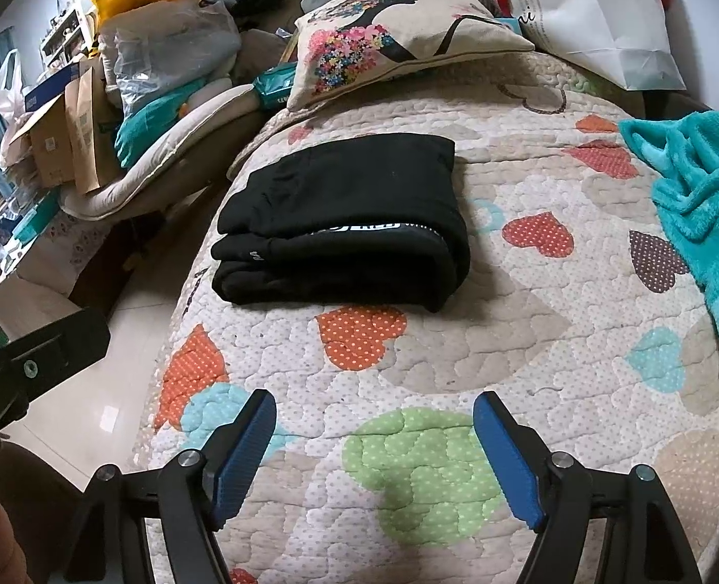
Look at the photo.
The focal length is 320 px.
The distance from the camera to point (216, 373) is 220 millimeters.
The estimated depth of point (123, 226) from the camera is 950 millimeters.
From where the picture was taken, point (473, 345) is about 193 millimeters away.
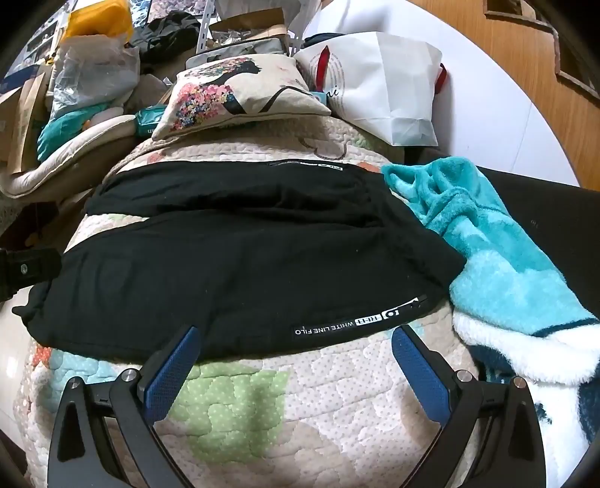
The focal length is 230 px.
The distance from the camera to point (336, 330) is 192 millimeters.
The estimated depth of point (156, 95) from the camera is 567 millimeters.
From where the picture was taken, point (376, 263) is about 250 millimeters away.
